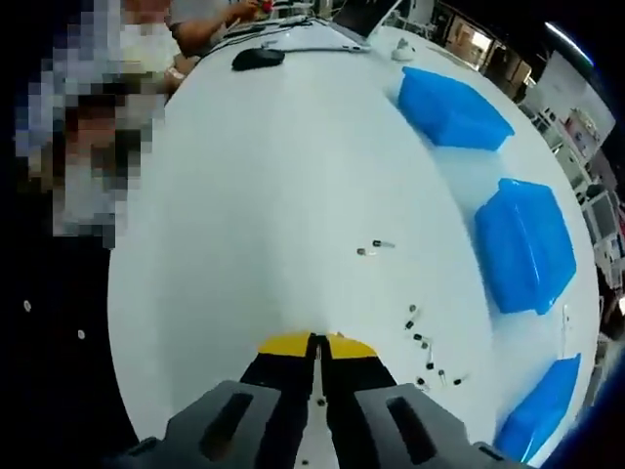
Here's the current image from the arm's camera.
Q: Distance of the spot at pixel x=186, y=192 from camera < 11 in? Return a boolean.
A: true
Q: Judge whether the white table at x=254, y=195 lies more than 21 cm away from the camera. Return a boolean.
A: false
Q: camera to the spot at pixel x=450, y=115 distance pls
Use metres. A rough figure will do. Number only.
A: 0.16
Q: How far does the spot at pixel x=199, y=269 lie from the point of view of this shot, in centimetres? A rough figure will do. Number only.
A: 13
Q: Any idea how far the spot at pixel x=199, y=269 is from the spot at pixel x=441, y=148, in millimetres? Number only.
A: 275
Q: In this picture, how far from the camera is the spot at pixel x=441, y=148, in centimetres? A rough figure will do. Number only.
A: 20
